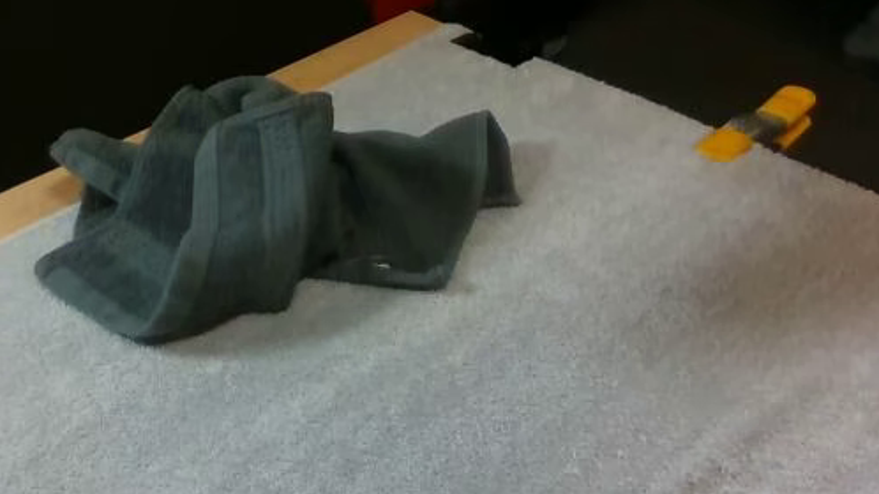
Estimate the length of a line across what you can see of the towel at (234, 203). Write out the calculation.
Real span ≈ 28.8 cm
Endpoints: (75, 235), (506, 149)
Apparent span = √((506 - 75)² + (235 - 149)²) = 439 px
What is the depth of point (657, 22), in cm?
132.1
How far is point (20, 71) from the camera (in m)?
0.988
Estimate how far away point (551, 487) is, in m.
0.531
